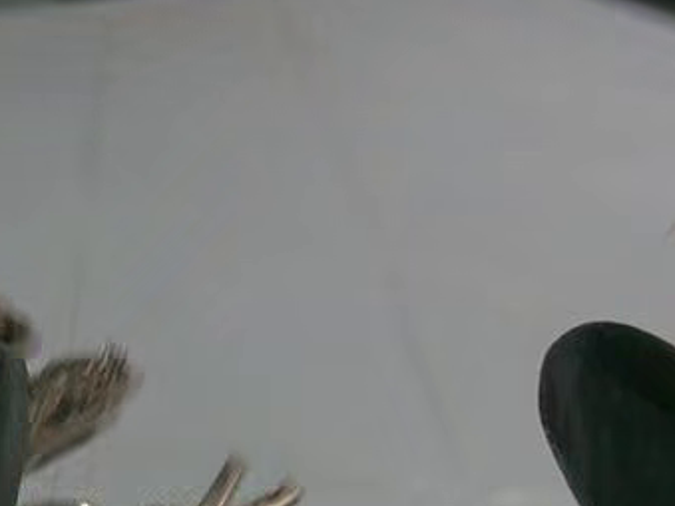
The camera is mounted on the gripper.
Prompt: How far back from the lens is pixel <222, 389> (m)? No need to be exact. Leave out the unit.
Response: 0.23

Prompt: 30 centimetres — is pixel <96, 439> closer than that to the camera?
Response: yes

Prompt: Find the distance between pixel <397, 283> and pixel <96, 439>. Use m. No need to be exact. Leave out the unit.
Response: 0.14

